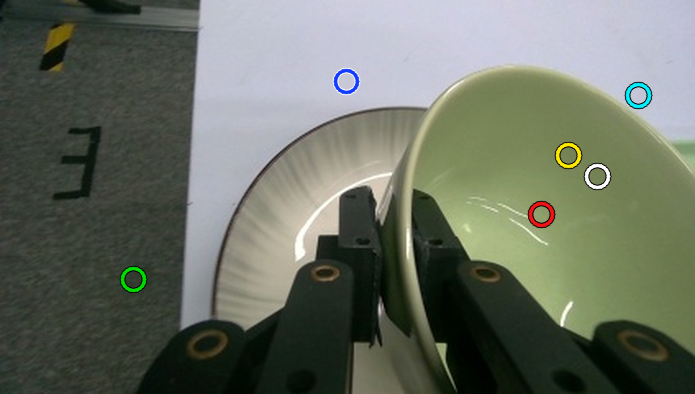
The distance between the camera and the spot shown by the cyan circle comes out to 10.9 inches.
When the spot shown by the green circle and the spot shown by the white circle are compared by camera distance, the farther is the spot shown by the green circle.
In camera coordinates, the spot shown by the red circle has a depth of 5.1 inches.
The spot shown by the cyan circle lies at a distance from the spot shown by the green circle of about 33.1 inches.
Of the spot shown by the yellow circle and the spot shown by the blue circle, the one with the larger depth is the spot shown by the blue circle.
